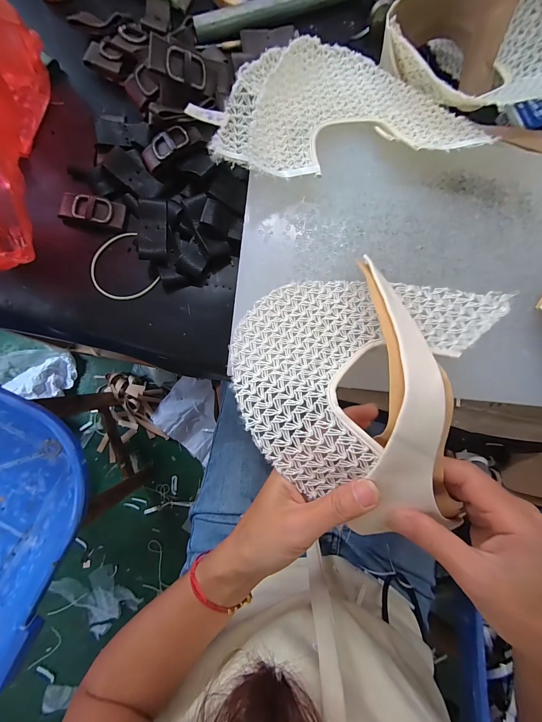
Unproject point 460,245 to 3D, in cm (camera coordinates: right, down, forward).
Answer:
(18.4, -11.2, 27.5)

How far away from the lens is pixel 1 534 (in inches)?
19.00

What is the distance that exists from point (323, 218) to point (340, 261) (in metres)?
0.044

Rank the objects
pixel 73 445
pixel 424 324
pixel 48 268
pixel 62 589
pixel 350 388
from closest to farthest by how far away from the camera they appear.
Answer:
1. pixel 424 324
2. pixel 350 388
3. pixel 48 268
4. pixel 73 445
5. pixel 62 589

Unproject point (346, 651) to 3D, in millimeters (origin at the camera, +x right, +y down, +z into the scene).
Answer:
(60, 233, 227)

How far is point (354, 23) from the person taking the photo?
0.346 metres

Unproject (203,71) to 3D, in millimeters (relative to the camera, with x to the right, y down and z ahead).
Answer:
(-66, -283, 278)

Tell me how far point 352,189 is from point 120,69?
0.886 ft

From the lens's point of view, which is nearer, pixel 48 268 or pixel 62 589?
pixel 48 268

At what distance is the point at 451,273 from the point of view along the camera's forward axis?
271 mm

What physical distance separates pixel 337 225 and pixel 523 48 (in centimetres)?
26.5

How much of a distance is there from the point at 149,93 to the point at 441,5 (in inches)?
13.50

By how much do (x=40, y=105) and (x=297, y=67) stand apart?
271mm

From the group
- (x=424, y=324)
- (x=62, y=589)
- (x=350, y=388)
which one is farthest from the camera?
(x=62, y=589)

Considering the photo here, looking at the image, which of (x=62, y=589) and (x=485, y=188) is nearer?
(x=485, y=188)

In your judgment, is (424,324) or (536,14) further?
(536,14)

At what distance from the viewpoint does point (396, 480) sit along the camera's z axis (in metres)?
0.179

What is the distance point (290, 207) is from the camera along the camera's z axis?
0.262 meters

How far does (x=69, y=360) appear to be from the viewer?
92.7 cm

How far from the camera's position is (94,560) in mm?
901

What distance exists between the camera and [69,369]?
0.926m

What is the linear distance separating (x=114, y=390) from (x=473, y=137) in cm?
97.9

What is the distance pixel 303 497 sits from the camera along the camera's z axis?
200 millimetres
